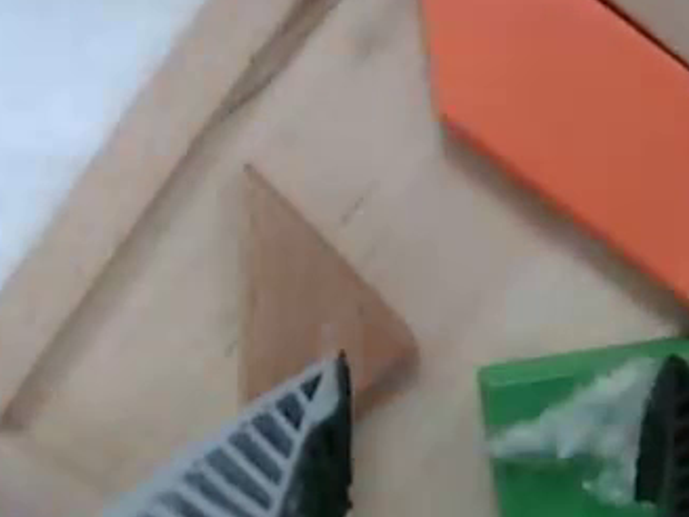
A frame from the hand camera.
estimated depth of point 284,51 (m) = 0.130
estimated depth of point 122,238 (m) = 0.135
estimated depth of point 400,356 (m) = 0.135
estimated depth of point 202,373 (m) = 0.139
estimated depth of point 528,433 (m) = 0.131
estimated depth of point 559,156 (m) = 0.121
